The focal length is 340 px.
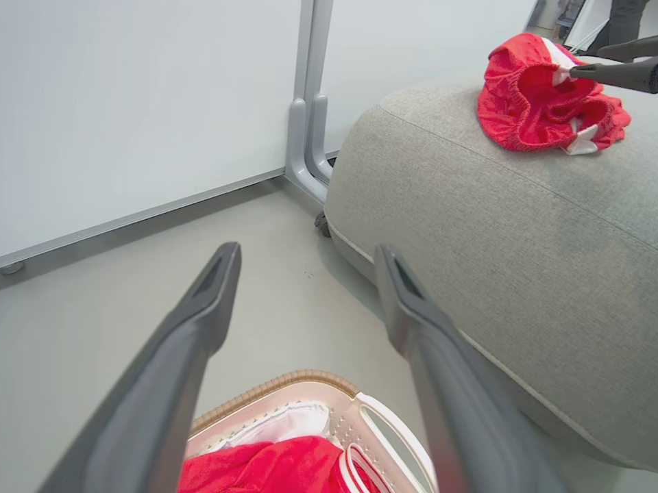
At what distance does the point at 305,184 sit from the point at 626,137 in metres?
0.551

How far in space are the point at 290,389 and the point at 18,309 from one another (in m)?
0.504

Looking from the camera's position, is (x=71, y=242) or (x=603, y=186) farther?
(x=71, y=242)

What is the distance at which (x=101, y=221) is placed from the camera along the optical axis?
0.577 m

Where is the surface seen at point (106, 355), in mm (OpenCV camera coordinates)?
(-348, 170, 478)

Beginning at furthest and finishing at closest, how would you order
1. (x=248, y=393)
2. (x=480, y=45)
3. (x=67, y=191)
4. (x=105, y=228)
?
(x=480, y=45), (x=105, y=228), (x=67, y=191), (x=248, y=393)

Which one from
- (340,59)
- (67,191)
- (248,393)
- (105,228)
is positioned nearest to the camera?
(248,393)

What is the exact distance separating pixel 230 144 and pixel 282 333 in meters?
0.397

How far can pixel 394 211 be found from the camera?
0.489 meters

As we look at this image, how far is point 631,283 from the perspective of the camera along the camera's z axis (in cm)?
33.0

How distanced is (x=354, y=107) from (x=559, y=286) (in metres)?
0.664

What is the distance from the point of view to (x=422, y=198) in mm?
452

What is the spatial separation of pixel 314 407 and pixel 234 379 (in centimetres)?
16.6

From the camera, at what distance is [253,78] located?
0.631 metres

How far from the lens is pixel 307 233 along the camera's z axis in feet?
2.543

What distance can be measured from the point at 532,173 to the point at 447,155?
0.096 metres

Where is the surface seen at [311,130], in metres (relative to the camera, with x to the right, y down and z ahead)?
(-0.042, -0.278, 0.800)

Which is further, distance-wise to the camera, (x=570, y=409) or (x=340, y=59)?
(x=340, y=59)

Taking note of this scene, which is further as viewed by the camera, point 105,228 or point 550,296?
point 105,228

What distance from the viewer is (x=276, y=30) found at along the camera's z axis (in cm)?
60.6

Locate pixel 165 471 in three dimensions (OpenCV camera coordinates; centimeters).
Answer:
(-3.0, 4.1, 5.5)

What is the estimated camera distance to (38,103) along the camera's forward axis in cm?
42.1

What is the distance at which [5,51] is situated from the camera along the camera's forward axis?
36.8 cm
